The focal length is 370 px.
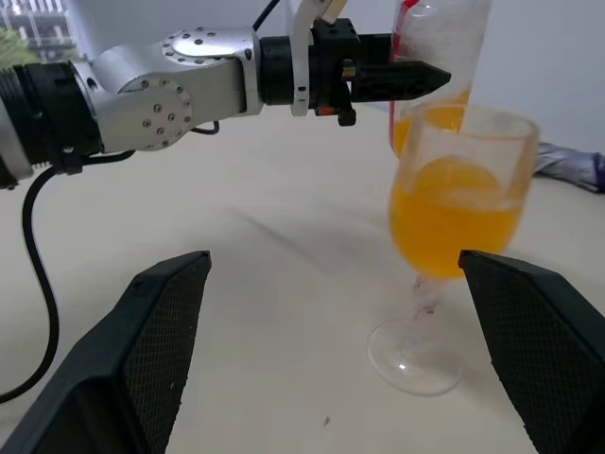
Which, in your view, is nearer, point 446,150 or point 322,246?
point 446,150

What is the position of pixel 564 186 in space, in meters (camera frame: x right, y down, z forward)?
(0.371, -0.057, 0.523)

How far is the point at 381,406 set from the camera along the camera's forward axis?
0.813 ft

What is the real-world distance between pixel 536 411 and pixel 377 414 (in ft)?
0.627

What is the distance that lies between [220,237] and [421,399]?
25.5 centimetres

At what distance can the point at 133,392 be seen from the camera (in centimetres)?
6.1

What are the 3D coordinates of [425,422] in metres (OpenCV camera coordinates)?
(0.080, 0.126, 0.239)

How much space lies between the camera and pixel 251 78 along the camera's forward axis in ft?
0.864

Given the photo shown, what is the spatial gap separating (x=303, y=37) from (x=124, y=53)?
4.56 inches

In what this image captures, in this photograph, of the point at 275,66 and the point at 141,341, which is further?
the point at 275,66

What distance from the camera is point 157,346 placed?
0.069 meters

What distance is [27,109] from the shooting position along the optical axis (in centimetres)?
20.9

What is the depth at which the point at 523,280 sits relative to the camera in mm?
77

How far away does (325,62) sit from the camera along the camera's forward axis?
260 mm

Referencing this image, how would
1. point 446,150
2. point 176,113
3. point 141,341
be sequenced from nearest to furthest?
point 141,341, point 446,150, point 176,113

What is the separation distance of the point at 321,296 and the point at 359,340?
0.057 m

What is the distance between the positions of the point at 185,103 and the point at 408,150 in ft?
0.493

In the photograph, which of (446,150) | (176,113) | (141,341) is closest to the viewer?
(141,341)

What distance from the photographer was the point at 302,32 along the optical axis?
244 mm

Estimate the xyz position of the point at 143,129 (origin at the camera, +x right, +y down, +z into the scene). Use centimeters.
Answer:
(-10.4, -6.4, 24.4)

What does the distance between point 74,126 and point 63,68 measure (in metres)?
0.036

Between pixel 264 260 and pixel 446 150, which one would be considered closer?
pixel 446 150

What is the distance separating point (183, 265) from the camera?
8.8 centimetres
